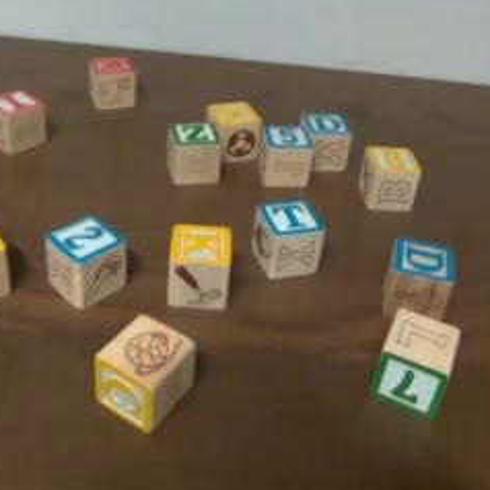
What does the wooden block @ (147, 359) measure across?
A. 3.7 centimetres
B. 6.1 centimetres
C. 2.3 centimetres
A
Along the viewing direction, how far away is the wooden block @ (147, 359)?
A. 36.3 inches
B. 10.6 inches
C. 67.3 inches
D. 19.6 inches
B
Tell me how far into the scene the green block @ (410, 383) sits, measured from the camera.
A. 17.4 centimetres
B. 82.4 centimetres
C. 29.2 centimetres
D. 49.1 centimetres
C
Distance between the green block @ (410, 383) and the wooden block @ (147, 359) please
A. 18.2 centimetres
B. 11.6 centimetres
B
